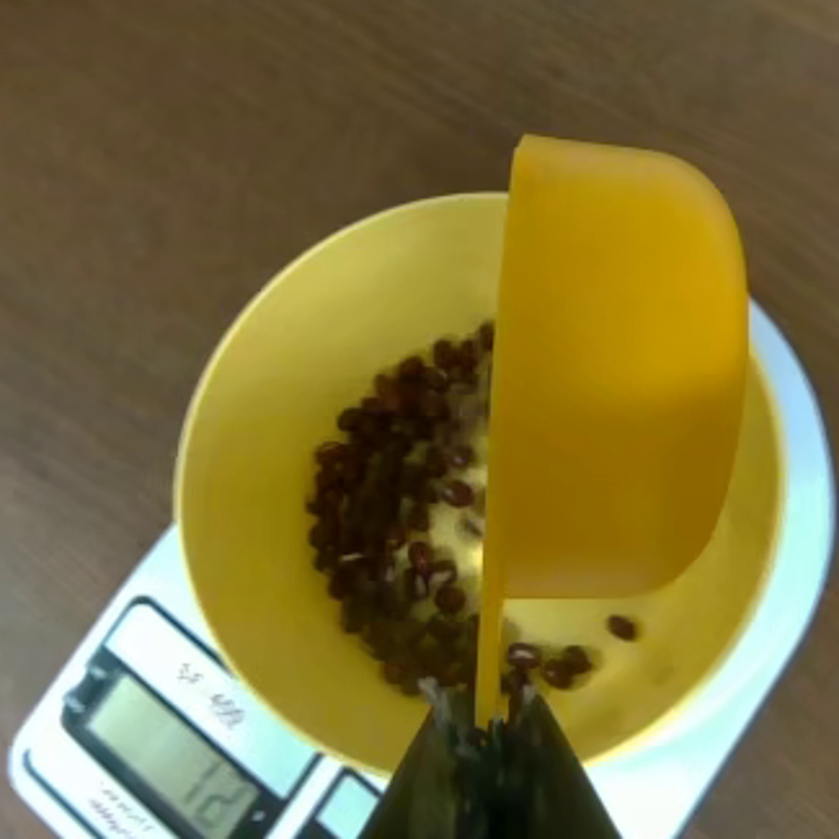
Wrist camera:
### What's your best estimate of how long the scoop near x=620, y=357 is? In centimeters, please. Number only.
6.1

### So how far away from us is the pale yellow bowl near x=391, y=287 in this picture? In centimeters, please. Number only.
19.8

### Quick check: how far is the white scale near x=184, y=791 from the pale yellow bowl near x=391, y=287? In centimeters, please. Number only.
13.9

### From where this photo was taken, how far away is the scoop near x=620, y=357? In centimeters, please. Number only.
10.2

